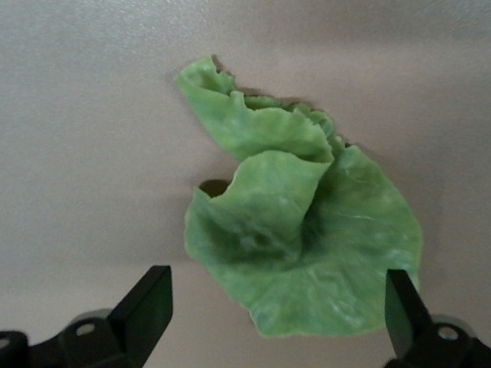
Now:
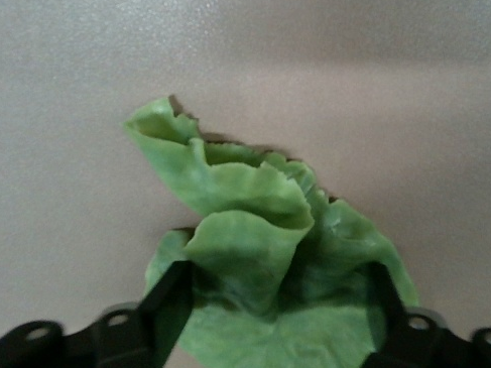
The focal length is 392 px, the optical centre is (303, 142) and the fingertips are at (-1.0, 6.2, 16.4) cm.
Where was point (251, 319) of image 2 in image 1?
[279, 248]
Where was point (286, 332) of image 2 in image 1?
[308, 259]
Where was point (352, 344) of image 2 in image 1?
[364, 270]
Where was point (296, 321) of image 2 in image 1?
[317, 249]
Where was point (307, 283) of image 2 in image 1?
[325, 216]
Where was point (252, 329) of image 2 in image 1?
[280, 257]
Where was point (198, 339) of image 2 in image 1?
[234, 269]
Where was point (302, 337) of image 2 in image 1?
[322, 264]
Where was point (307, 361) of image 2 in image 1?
[325, 285]
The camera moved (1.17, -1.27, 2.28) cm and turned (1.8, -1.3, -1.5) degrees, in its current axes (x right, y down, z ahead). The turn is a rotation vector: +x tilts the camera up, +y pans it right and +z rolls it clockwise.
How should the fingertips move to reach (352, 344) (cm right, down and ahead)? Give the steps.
In image 1: (364, 270)
Lens distortion: small
With the camera's turn undone = (364, 270) rotated by (-1.8, 1.3, 1.5) degrees = (370, 286)
Disparity in y = 286 − 344 = -58 px
Pixels from centre = 286 − 142 = 144 px
Depth = (focal length × move down − pixels from centre × move ahead) ÷ disparity = (392 × (-1.27) − 144 × 2.28) ÷ (-58) = (-497.84 − 328.32) ÷ (-58) = -826.16 ÷ (-58) = 14.2 cm
Right of the camera = (x − centre x) × depth ÷ focal length = (352 − 303) × 14.2 ÷ 392 = 1.8 cm
Down from the camera = (y − centre y) × depth ÷ focal length = (344 − 142) × 14.2 ÷ 392 = 7.3 cm
Offset = (right, down, depth) − fingertips = (1.8, 7.3, 14.2) − (-1.0, 6.2, 16.4) = (2.8, 1.1, -2.2) cm
Between the fingers? maybe
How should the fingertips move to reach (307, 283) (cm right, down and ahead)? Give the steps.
In image 1: (325, 216)
Lens distortion: small
With the camera's turn undone = (325, 216) rotated by (-1.8, 1.3, 1.5) degrees = (332, 230)
Disparity in y = 230 − 283 = -53 px
Pixels from centre = 230 − 142 = 88 px
Depth = (focal length × move down − pixels from centre × move ahead) ÷ disparity = (392 × (-1.27) − 88 × 2.28) ÷ (-53) = (-497.84 − 200.64) ÷ (-53) = -698.48 ÷ (-53) = 13.2 cm
Right of the camera = (x − centre x) × depth ÷ focal length = (307 − 303) × 13.2 ÷ 392 = 0.1 cm
Down from the camera = (y − centre y) × depth ÷ focal length = (283 − 142) × 13.2 ÷ 392 = 4.7 cm
Offset = (right, down, depth) − fingertips = (0.1, 4.7, 13.2) − (-1.0, 6.2, 16.4) = (1.1, -1.5, -3.2) cm
Between the fingers? maybe
